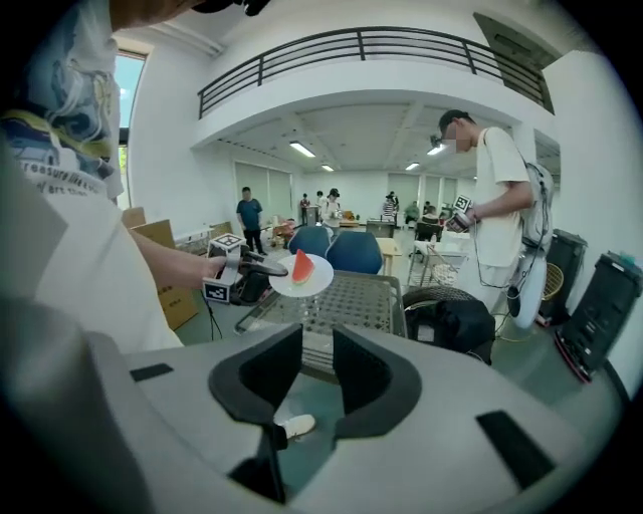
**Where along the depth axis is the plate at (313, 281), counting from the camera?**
~34cm

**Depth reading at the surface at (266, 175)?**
~470cm

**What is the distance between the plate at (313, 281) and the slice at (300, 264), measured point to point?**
~5cm

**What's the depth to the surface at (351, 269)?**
~113cm

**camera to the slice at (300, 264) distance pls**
~34cm

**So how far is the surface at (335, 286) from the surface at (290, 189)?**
~623cm

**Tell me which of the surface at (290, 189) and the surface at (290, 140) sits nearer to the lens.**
the surface at (290, 140)

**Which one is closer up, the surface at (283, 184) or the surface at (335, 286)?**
the surface at (335, 286)

